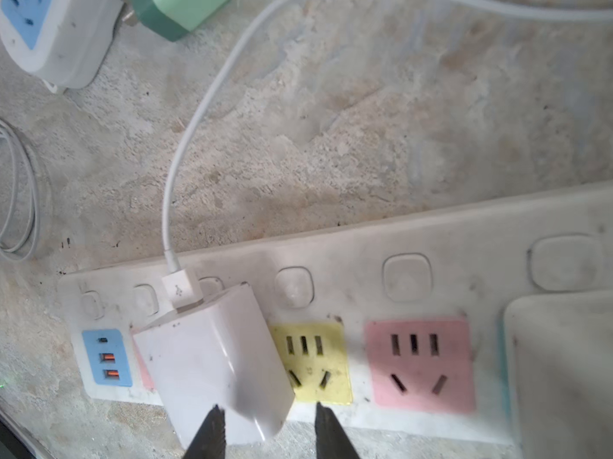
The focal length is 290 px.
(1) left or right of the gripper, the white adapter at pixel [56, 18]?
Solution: Left.
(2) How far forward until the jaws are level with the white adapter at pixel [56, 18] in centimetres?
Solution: ~12.5 cm.
